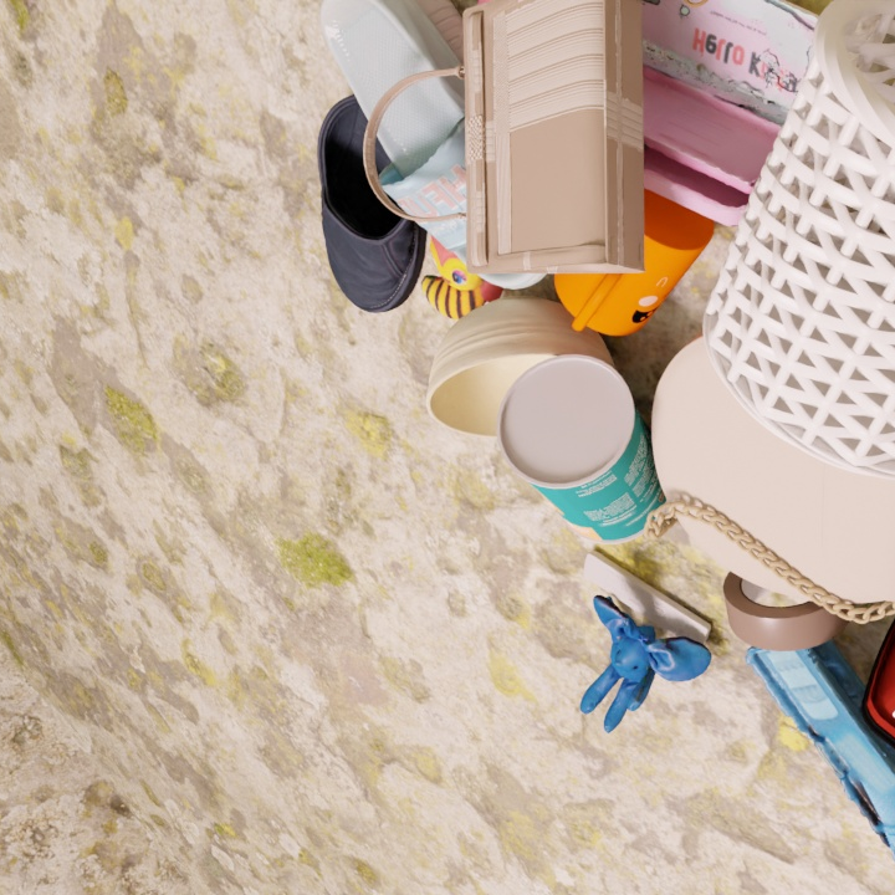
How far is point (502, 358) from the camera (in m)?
0.853
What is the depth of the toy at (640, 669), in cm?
102.5
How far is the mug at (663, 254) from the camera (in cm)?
78.3
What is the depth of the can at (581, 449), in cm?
85.6
